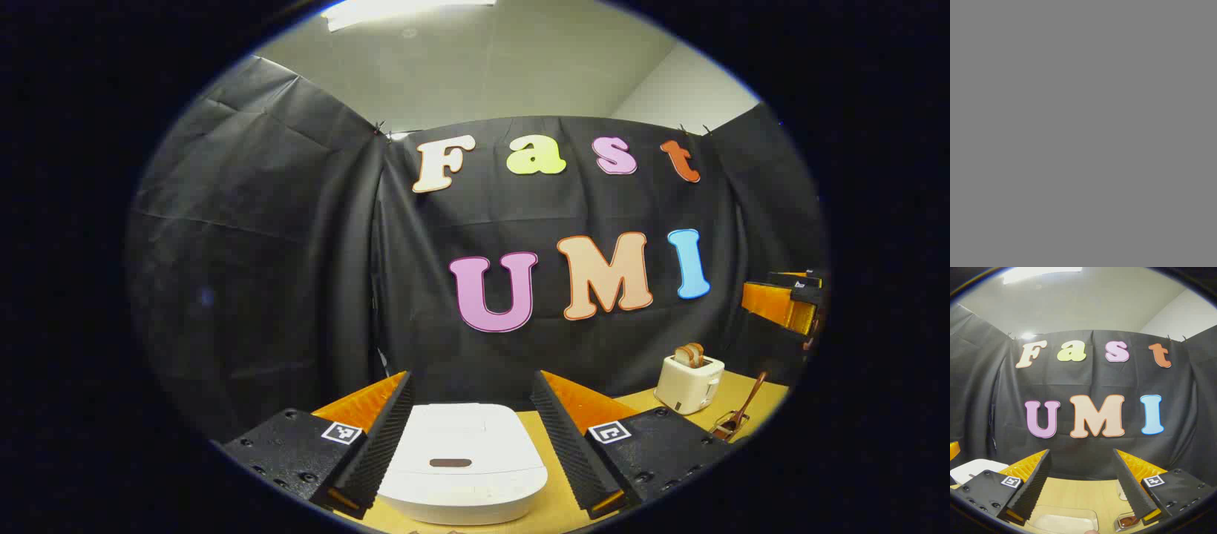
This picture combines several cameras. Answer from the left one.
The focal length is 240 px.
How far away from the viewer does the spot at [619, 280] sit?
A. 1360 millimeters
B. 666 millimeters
B.
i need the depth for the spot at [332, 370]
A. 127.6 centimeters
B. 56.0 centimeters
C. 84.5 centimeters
B.
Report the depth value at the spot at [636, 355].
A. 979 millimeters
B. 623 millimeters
B.
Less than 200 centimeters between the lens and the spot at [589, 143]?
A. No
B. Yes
B.
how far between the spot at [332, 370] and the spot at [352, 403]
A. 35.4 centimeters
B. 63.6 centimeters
B.
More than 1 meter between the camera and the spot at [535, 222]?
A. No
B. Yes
A.
